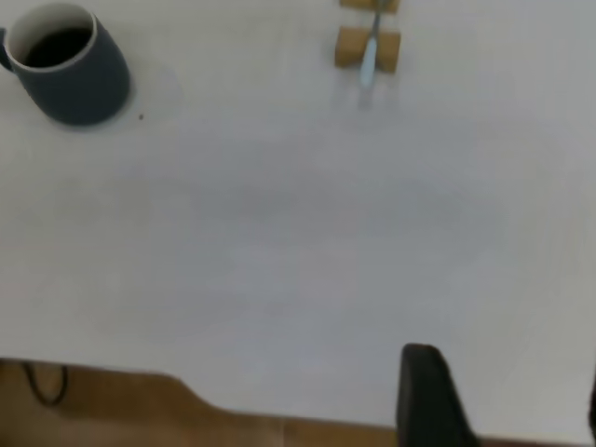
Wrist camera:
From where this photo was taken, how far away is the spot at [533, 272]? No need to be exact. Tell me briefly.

Maybe 485 mm.

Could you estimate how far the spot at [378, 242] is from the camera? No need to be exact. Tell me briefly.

499 mm.

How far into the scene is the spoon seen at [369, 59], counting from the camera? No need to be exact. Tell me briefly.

The camera is 541 mm from the spoon seen at [369, 59].

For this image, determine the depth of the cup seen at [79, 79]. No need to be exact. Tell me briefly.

Looks like 492 mm.

